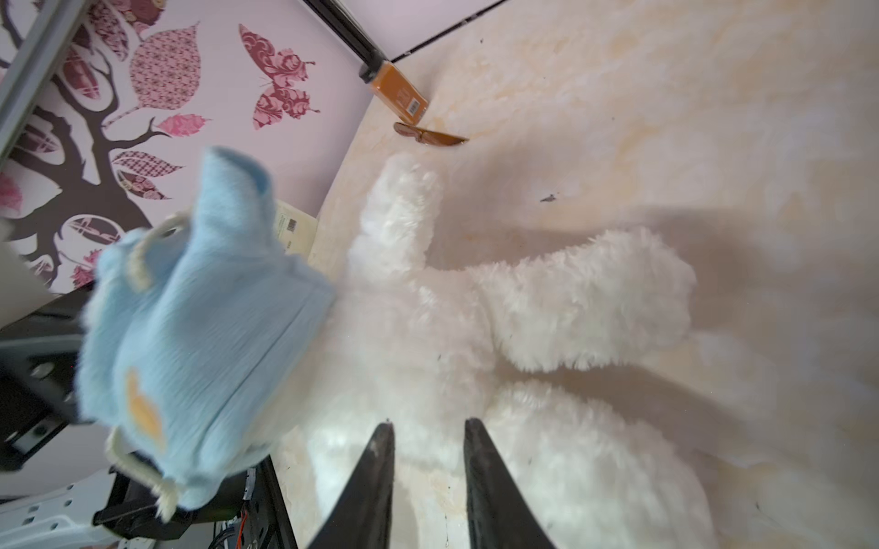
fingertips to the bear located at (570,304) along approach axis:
7 centimetres
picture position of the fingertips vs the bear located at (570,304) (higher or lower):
lower
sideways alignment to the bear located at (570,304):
7 centimetres to the right
